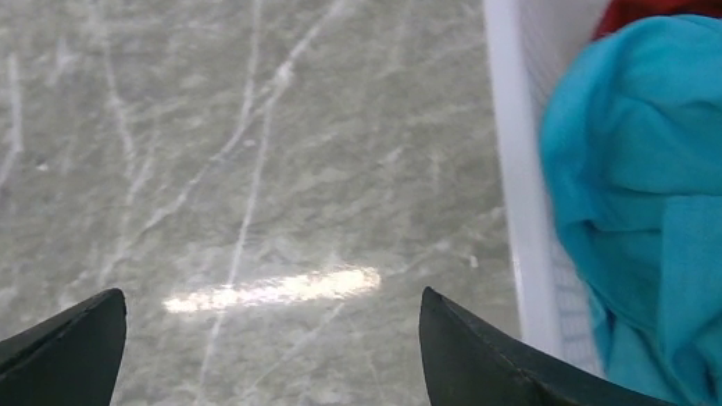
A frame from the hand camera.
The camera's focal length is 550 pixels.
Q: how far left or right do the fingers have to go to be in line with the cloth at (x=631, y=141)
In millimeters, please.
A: right by 150
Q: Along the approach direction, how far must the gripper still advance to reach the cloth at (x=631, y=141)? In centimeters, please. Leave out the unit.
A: 9.8
